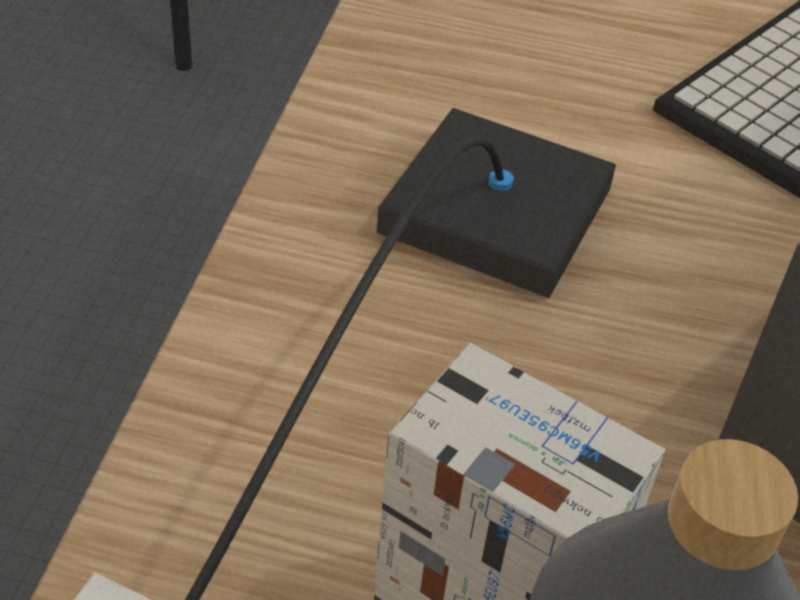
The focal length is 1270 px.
Out of point [533, 594] and point [399, 456], which is closer in? -> point [533, 594]
Depth-wise, which is further back, point [493, 185] or point [229, 91]? -> point [229, 91]
Which of point [558, 543] and point [664, 441] is at the greater distance from the camera? -> point [664, 441]
Depth to point [280, 78], please. -> approximately 208.5 cm
